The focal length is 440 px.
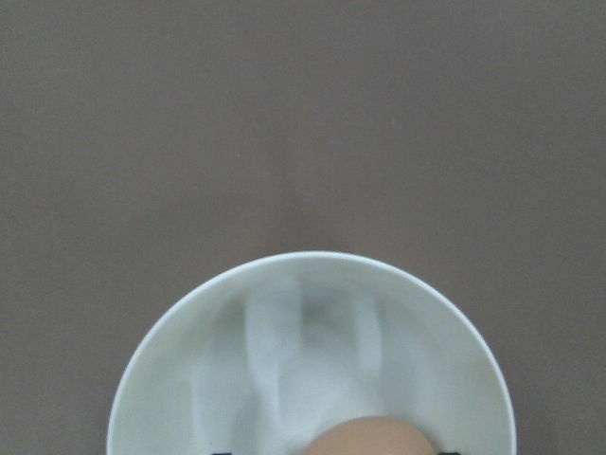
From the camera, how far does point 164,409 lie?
0.480 ft

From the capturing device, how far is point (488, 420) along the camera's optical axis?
0.146 m

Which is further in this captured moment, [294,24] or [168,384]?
[294,24]

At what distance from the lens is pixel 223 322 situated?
6.21 inches

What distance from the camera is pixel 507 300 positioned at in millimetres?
177

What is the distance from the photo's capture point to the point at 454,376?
153mm

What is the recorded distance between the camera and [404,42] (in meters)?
0.174

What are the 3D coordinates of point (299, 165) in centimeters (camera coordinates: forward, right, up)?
(17.3, -0.1, 2.5)

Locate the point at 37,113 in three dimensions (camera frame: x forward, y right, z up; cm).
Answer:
(16.9, -10.2, 4.5)

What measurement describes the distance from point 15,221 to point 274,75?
115mm

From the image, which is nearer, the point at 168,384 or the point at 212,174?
the point at 168,384

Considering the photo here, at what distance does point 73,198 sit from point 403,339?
0.136 meters

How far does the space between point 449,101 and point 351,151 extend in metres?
0.044

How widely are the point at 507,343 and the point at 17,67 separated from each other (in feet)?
0.725

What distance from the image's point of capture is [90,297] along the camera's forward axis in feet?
0.561

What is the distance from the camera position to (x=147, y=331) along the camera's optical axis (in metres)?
0.172

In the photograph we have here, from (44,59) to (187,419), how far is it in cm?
14.5

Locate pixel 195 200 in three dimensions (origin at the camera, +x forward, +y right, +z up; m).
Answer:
(0.172, -0.042, 0.012)

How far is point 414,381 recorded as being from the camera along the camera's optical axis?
16.0cm

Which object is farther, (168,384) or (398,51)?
(398,51)

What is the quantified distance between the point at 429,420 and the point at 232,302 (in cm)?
8.2
